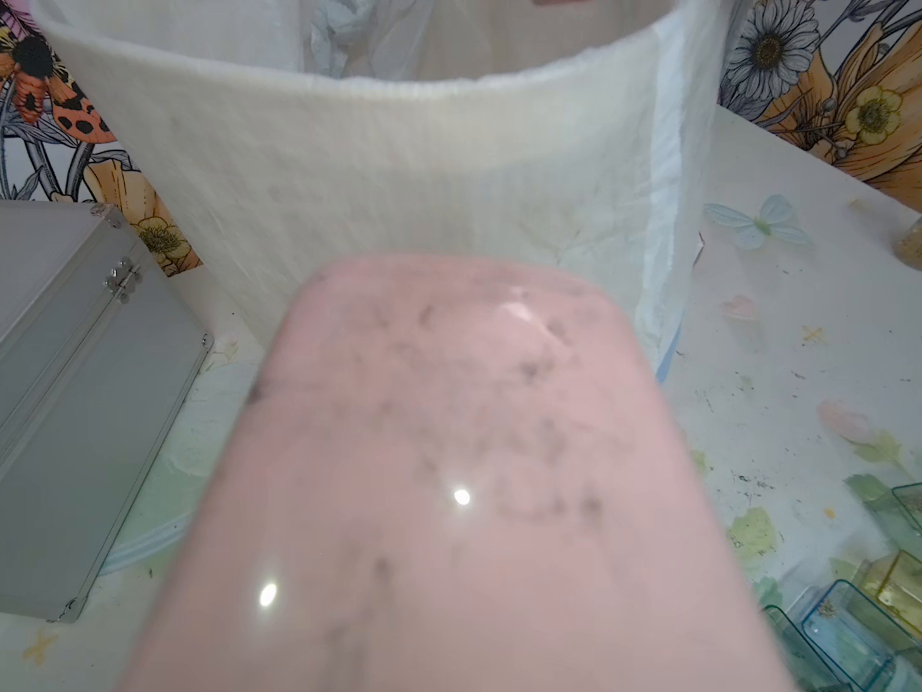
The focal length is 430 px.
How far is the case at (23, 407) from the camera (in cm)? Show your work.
Real span ~ 27.6 cm
Edge pixels: (17, 612), (30, 202)
Apparent span = sqrt((30 - 17)**2 + (612 - 202)**2) = 410 px
Depth = focal length * real span / apparent span = 430 * 27.6 / 410 = 28.9 cm
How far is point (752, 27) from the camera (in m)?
0.633
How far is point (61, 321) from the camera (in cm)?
29.4
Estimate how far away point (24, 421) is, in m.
0.274
